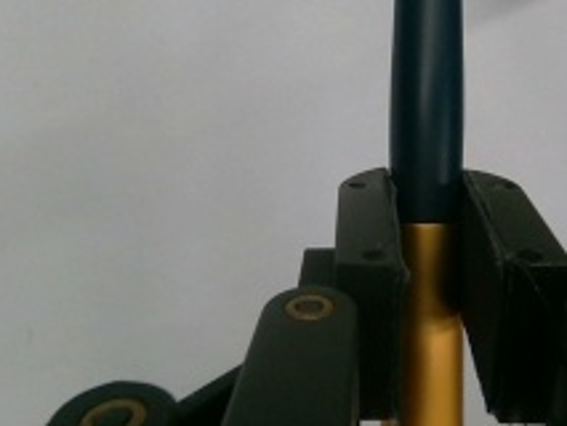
Less than 530 millimeters from the camera: is that where the surface at 483,97 is? Yes or no?
Answer: Yes.
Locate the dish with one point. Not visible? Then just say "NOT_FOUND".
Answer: NOT_FOUND
Locate a gold ferrule with one point. Not visible? Then just say "NOT_FOUND".
Answer: 429,296
The handle — depth? Not visible? Then just say "NOT_FOUND".
Answer: 84 millimeters.
What depth does the camera see the surface at 182,280 at?
Answer: 197 millimeters.
